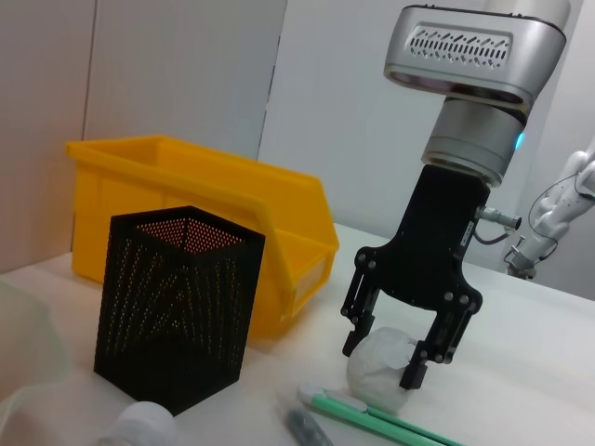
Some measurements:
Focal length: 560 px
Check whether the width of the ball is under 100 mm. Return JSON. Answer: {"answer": true}
